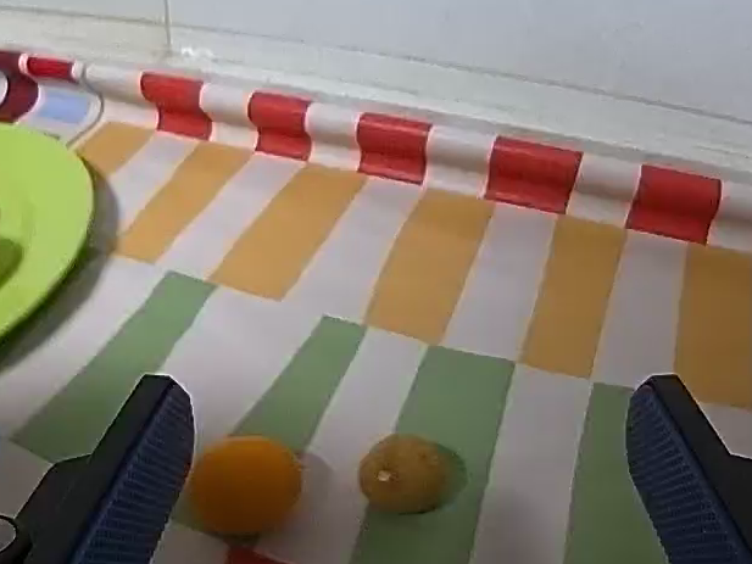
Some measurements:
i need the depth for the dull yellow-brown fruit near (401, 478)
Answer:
The depth is 8.9 in.
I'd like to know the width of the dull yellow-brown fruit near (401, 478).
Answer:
Close to 1.2 in.
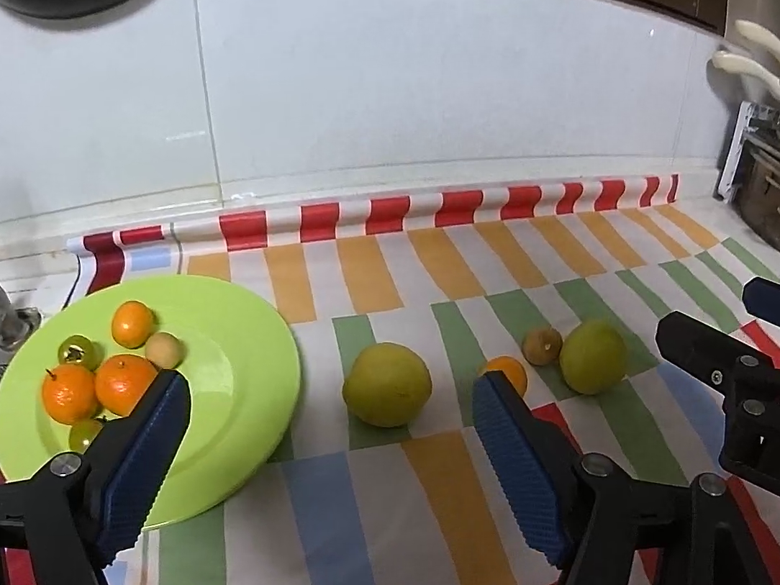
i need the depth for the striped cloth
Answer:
The depth is 6.9 in.
